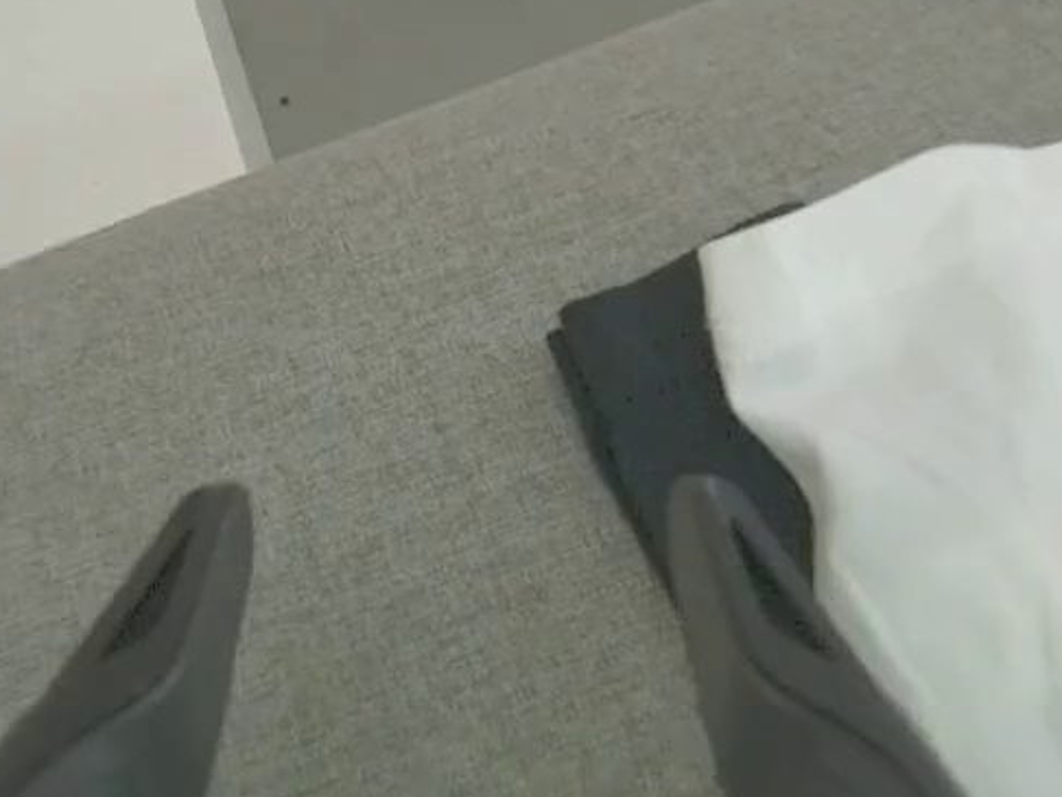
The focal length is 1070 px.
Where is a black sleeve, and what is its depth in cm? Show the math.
Pixel: (636, 367)
Opposite edges: (604, 476), (737, 417)
Span in pixels = sqrt((737 - 604)**2 + (476 - 417)**2) = 145 px
Actual span ~ 2.2 cm
Depth = focal length * actual span / span in pixels = 1070 * 2.2 / 145 = 16.2 cm
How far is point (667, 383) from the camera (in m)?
0.17
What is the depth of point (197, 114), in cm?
48.9
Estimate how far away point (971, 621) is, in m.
0.14
